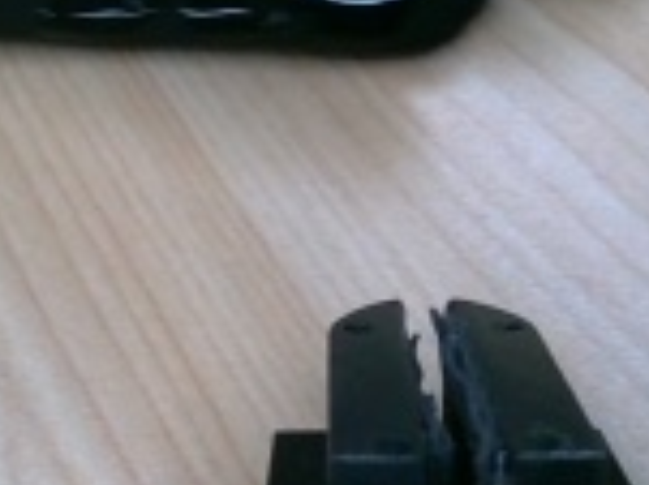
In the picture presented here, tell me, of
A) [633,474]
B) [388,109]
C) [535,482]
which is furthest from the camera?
[388,109]

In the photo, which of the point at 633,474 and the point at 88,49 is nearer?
the point at 633,474

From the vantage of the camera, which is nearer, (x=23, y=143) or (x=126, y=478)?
(x=126, y=478)

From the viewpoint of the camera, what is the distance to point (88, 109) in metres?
0.14

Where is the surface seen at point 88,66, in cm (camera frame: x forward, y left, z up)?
(14.4, 3.6, 2.6)

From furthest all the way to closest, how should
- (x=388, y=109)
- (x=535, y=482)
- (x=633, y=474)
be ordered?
(x=388, y=109), (x=633, y=474), (x=535, y=482)

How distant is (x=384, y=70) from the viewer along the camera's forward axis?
5.47 inches

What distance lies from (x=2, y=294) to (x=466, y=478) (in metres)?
0.08

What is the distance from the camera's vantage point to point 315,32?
0.14m

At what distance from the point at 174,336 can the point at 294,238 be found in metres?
0.02

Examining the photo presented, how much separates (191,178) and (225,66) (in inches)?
0.78

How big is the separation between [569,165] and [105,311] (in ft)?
0.22

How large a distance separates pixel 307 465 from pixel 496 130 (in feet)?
0.21

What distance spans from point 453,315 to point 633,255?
39 millimetres

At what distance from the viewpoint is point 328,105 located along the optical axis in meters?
0.14

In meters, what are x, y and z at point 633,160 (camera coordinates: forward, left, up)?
(0.128, -0.042, 0.011)

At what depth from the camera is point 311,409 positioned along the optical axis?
11.5 cm

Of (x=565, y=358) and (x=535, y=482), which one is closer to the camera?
(x=535, y=482)

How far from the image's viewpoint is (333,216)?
0.13 meters

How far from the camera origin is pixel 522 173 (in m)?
0.13

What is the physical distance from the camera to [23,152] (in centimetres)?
13.8

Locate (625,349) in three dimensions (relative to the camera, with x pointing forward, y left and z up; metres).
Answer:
(0.115, -0.038, -0.014)

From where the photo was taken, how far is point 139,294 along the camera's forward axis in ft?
0.41
